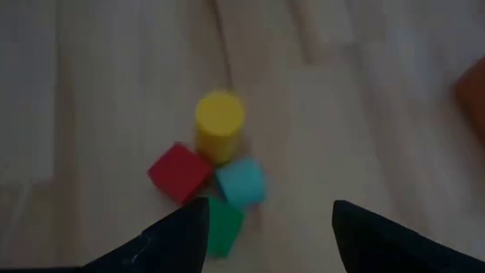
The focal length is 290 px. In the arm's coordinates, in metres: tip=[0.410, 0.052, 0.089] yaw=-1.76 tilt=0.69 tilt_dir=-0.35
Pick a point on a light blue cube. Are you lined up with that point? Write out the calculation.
Light blue cube: at (242, 182)
Spot straight below the gripper: (243, 233)
Error right in the image ≈ -0.003 m
Error up in the image ≈ 0.033 m
Image right, in the arm's axes = (cos(yaw), sin(yaw)) = (cos(-1.76), sin(-1.76)) = (-0.188, -0.982)
Image up, in the arm's axes = (-sin(yaw), cos(yaw)) = (0.982, -0.188)
Move = error right * image right + error up * image up = -0.003 * (-0.188, -0.982) + 0.033 * (0.982, -0.188) = (0.033, -0.003) m
Target = tip + move = (0.410, 0.052) + (0.033, -0.003) = (0.443, 0.049) m
Length of the move = sqrt(0.033^2 + (-0.003)^2) = 0.033 m
Lined up (within 0.02 m)? 0.033 >= 0.02, so no
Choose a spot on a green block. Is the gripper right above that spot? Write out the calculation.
Green block: at (224, 226)
Spot straight below the gripper: (243, 233)
Error right in the image ≈ -0.015 m
Error up in the image ≈ 0.002 m
Image right, in the arm's axes = (cos(yaw), sin(yaw)) = (cos(-1.76), sin(-1.76)) = (-0.188, -0.982)
Image up, in the arm's axes = (-sin(yaw), cos(yaw)) = (0.982, -0.188)
Move = error right * image right + error up * image up = -0.015 * (-0.188, -0.982) + 0.002 * (0.982, -0.188) = (0.005, 0.014) m
Target = tip + move = (0.410, 0.052) + (0.005, 0.014) = (0.415, 0.066) m
Length of the move = sqrt(0.005^2 + 0.014^2) = 0.015 m
Lined up (within 0.02 m)? 0.015 < 0.02, so yes
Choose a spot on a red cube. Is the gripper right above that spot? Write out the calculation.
Red cube: at (178, 172)
Spot straight below the gripper: (243, 233)
Error right in the image ≈ -0.045 m
Error up in the image ≈ 0.035 m
Image right, in the arm's axes = (cos(yaw), sin(yaw)) = (cos(-1.76), sin(-1.76)) = (-0.188, -0.982)
Image up, in the arm's axes = (-sin(yaw), cos(yaw)) = (0.982, -0.188)
Move = error right * image right + error up * image up = -0.045 * (-0.188, -0.982) + 0.035 * (0.982, -0.188) = (0.043, 0.038) m
Target = tip + move = (0.410, 0.052) + (0.043, 0.038) = (0.453, 0.090) m
Length of the move = sqrt(0.043^2 + 0.038^2) = 0.057 m
Lined up (within 0.02 m)? 0.057 >= 0.02, so no
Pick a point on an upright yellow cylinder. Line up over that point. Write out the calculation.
Upright yellow cylinder: at (219, 125)
Spot straight below the gripper: (243, 233)
Error right in the image ≈ -0.022 m
Error up in the image ≈ 0.055 m
Image right, in the arm's axes = (cos(yaw), sin(yaw)) = (cos(-1.76), sin(-1.76)) = (-0.188, -0.982)
Image up, in the arm's axes = (-sin(yaw), cos(yaw)) = (0.982, -0.188)
Move = error right * image right + error up * image up = -0.022 * (-0.188, -0.982) + 0.055 * (0.982, -0.188) = (0.058, 0.011) m
Target = tip + move = (0.410, 0.052) + (0.058, 0.011) = (0.468, 0.063) m
Length of the move = sqrt(0.058^2 + 0.011^2) = 0.059 m
Lined up before moving (within 0.02 m)? 0.059 >= 0.02, so no
